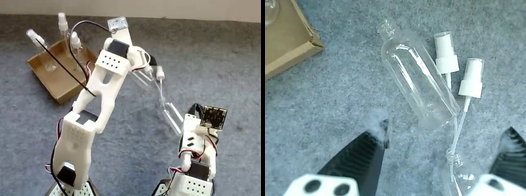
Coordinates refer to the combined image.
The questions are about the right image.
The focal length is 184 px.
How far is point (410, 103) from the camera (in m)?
0.21
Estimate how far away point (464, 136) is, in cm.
22.5
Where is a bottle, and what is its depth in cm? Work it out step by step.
Pixel: (416, 79)
Endpoints: (383, 20), (445, 124)
Span in pixels = √((445 - 383)² + (124 - 20)²) = 121 px
Actual span ≈ 13.4 cm
Distance = focal length · actual span / span in pixels = 184 · 13.4 / 121 = 20.4 cm
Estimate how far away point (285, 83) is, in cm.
18.7
